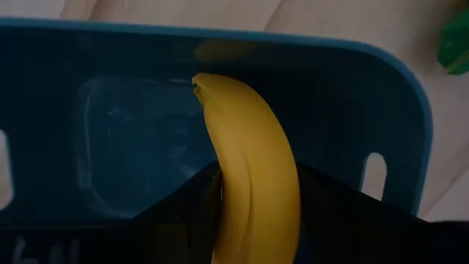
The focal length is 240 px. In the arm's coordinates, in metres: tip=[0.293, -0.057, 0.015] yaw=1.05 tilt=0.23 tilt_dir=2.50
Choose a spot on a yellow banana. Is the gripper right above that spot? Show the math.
Yellow banana: at (249, 169)
Spot straight below the gripper: (258, 175)
Error right in the picture ≈ -0.006 m
Error up in the picture ≈ 0.009 m
Picture right, in the arm's axes = (cos(yaw), sin(yaw)) = (cos(1.05), sin(1.05)) = (0.498, 0.867)
Picture up, in the arm's axes = (-sin(yaw), cos(yaw)) = (-0.867, 0.498)
Move = error right · picture right + error up · picture up = -0.006 · (0.498, 0.867) + 0.009 · (-0.867, 0.498) = (-0.011, -0.001) m
Goal = tip + move = (0.293, -0.057) + (-0.011, -0.001) = (0.282, -0.058) m
Distance to move = √((-0.011)² + (-0.001)²) = 0.011 m
Lined up (within 0.02 m)? 0.011 < 0.02, so yes
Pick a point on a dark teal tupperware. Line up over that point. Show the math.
Dark teal tupperware: at (396, 110)
Spot straight below the gripper: (258, 175)
Error right in the picture ≈ 0.040 m
Error up in the picture ≈ 0.030 m
Picture right, in the arm's axes = (cos(yaw), sin(yaw)) = (cos(1.05), sin(1.05)) = (0.498, 0.867)
Picture up, in the arm's axes = (-sin(yaw), cos(yaw)) = (-0.867, 0.498)
Move = error right · picture right + error up · picture up = 0.040 · (0.498, 0.867) + 0.030 · (-0.867, 0.498) = (-0.006, 0.050) m
Goal = tip + move = (0.293, -0.057) + (-0.006, 0.050) = (0.287, -0.007) m
Distance to move = √((-0.006)² + 0.050²) = 0.050 m
Lined up already (within 0.02 m)? 0.050 ≥ 0.02, so no
